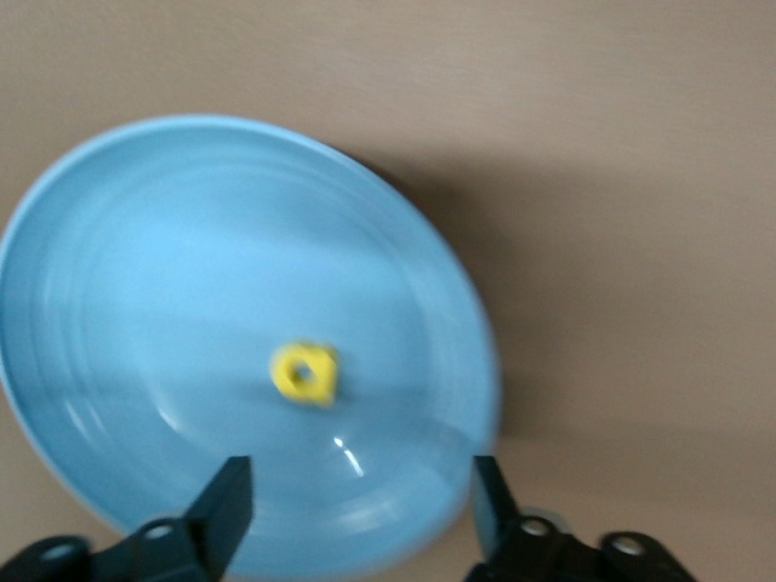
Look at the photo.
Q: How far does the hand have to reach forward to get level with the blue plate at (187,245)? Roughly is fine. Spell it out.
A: Three centimetres
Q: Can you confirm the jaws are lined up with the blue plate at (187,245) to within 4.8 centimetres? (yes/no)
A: No
